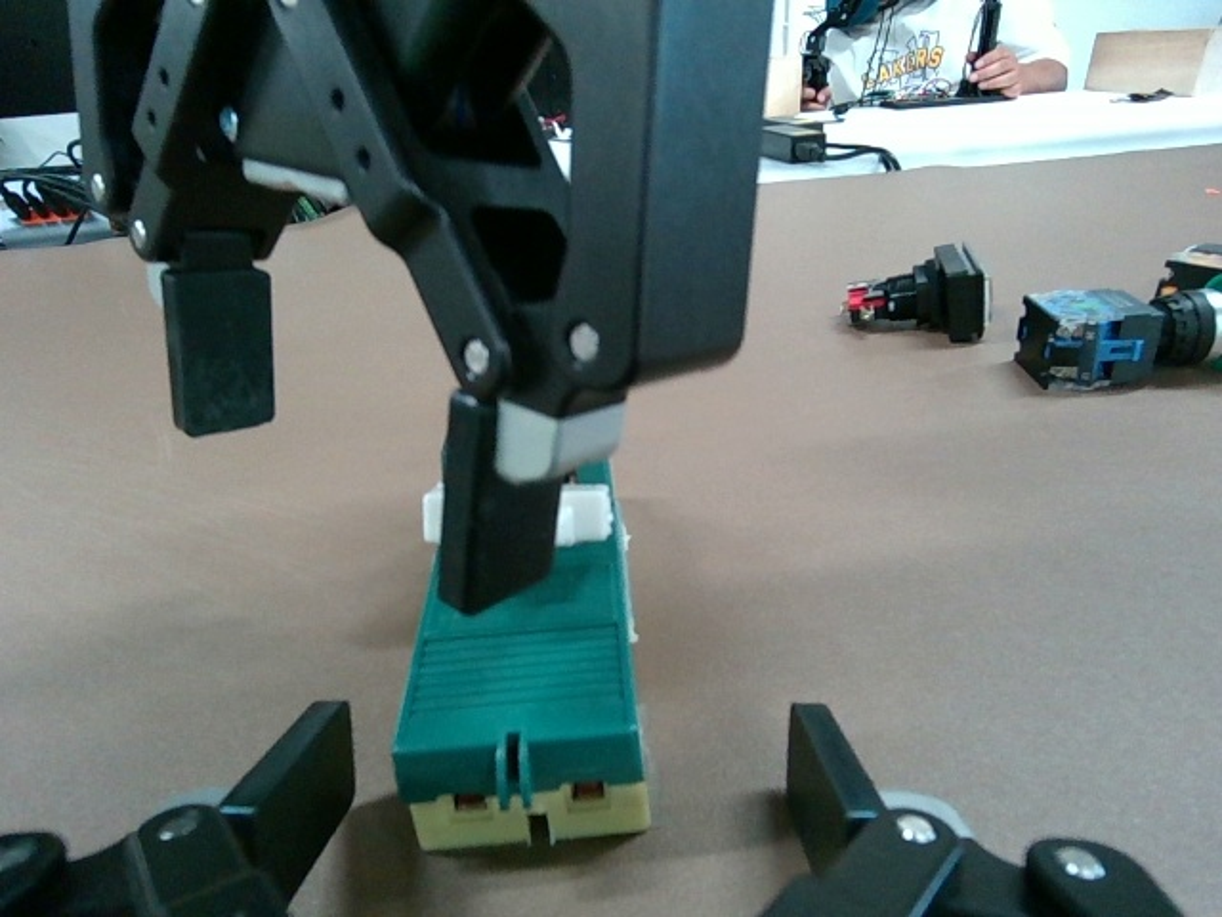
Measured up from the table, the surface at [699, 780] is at 0.0 inches.
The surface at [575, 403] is 3.3 inches above the table.
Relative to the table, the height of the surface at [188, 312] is 3.4 inches.
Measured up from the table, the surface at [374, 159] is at 4.6 inches.
